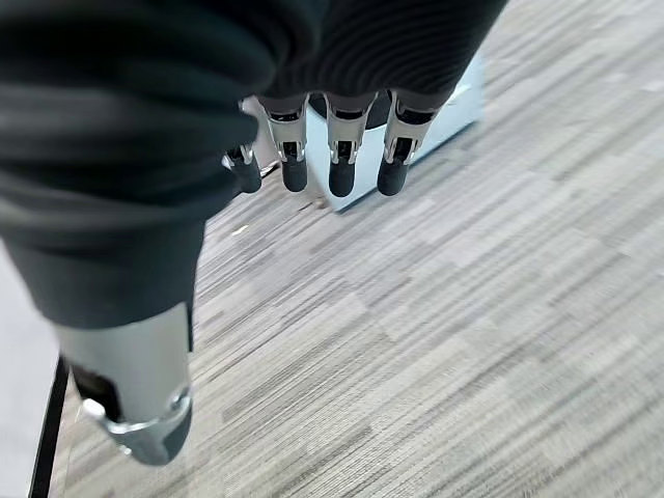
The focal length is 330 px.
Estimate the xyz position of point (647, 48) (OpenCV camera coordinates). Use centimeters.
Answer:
(99.5, -64.2, 95.3)

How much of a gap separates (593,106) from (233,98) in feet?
4.028

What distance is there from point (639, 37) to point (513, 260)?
93.0cm

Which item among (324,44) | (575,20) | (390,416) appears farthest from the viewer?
(575,20)

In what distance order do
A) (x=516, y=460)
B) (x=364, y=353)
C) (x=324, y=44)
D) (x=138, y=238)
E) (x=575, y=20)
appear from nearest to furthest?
(x=138, y=238) < (x=324, y=44) < (x=516, y=460) < (x=364, y=353) < (x=575, y=20)

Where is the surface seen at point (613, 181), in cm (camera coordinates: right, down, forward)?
(69.4, -19.1, 76.3)

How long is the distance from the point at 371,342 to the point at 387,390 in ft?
0.366

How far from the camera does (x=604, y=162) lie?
798mm

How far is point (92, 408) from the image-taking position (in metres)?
0.076

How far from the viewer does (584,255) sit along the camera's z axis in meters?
0.692

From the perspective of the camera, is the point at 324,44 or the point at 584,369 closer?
the point at 324,44

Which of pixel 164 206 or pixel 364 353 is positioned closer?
pixel 164 206

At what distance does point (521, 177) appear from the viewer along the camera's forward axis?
34.09 inches

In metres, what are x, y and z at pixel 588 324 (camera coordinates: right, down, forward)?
(0.510, 0.115, 0.613)

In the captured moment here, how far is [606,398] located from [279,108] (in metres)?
0.706

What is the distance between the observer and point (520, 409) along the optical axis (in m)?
0.570

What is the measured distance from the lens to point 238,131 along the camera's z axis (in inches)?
2.62

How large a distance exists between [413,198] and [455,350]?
47.4 cm

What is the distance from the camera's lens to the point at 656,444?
0.478 m

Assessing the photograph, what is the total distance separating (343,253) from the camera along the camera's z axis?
944mm

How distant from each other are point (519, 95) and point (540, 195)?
0.445 meters

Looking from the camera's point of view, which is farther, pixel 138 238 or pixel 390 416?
pixel 390 416

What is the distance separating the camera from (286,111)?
0.118 metres
